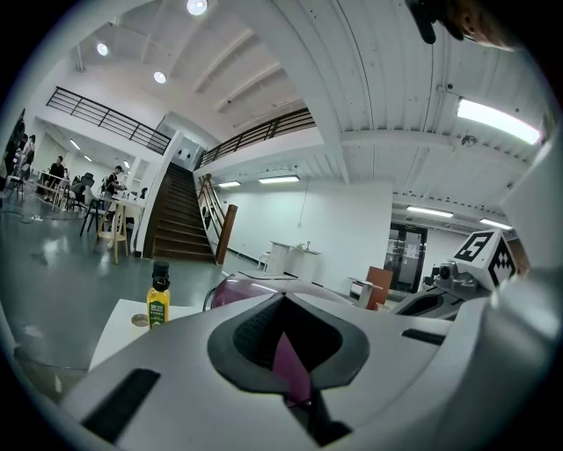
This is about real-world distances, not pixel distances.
**Question:** Next, the distance between the spot at pixel column 313, row 156 and the spot at pixel column 246, row 245.
**Answer:** Around 3.05 m.

**Question:** Looking from the camera, how much further away is the spot at pixel column 215, row 162 than the spot at pixel column 225, row 275?
**Answer:** I'd say 1.67 m.

**Question:** between the spot at pixel column 220, row 266 and the spot at pixel column 246, row 245 which is further from camera
**Answer:** The spot at pixel column 246, row 245 is the farther one.

**Question:** At what distance from the camera does the spot at pixel column 313, row 156 appear?
**Answer:** Roughly 2.47 m.

**Question:** the spot at pixel column 312, row 153 vs the spot at pixel column 303, row 255, which is further away
**Answer:** The spot at pixel column 303, row 255 is deeper.

**Question:** I'd like to know the distance between the spot at pixel column 312, row 153 and the spot at pixel column 220, row 266.
**Answer:** The distance is about 2.76 m.

**Question:** Find the distance between the spot at pixel column 215, row 162 and the spot at pixel column 225, row 275.
**Answer:** Around 3.56 m.

